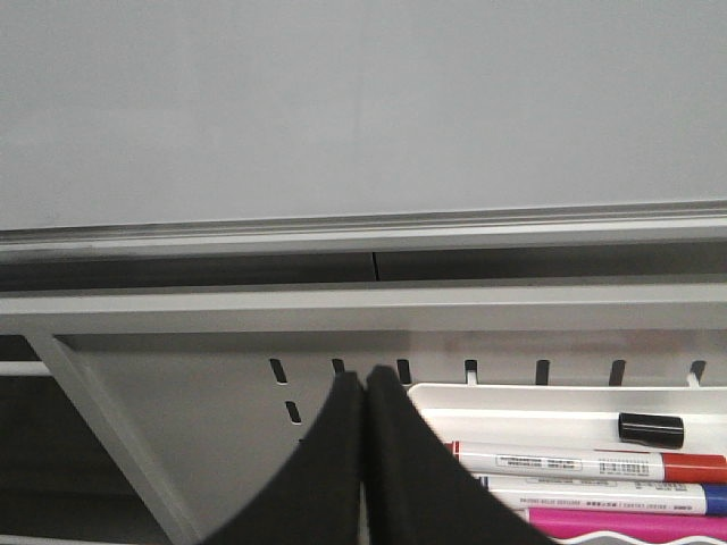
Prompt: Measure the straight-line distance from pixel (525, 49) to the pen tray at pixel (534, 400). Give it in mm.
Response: 211 millimetres or so.

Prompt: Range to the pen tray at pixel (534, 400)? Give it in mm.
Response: It's roughly 333 millimetres from the lens.

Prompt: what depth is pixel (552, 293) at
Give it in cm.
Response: Estimated at 27.4 centimetres.

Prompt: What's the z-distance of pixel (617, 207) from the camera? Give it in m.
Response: Roughly 0.236 metres.

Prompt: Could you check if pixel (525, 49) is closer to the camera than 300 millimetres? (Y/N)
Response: Y

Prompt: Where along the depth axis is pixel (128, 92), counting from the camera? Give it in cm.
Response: Its depth is about 23.4 centimetres.

